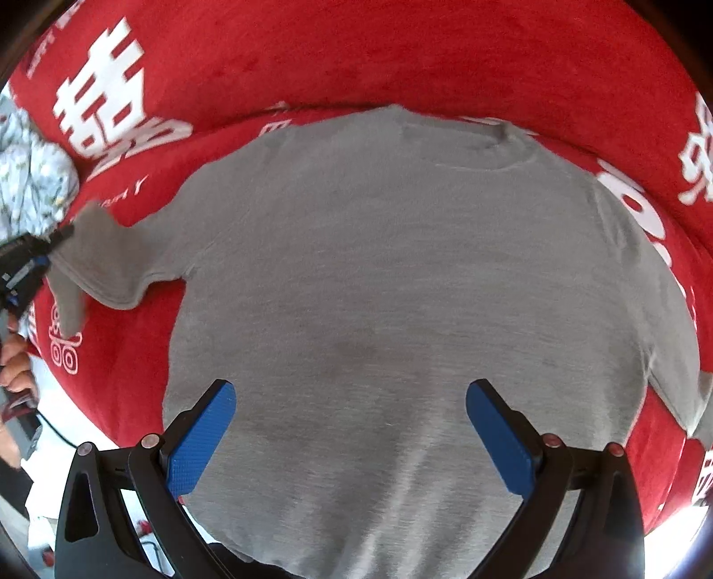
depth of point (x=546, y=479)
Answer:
approx. 4.7 cm
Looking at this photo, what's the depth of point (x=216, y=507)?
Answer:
approx. 17.3 cm
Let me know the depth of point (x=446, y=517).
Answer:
approx. 14.3 cm
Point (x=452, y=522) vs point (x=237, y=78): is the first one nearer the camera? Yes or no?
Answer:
yes
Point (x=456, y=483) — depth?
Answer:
approx. 14.8 cm
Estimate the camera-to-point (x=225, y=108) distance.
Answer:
approx. 31.8 cm
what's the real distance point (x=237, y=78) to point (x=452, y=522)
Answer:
approx. 53.7 cm
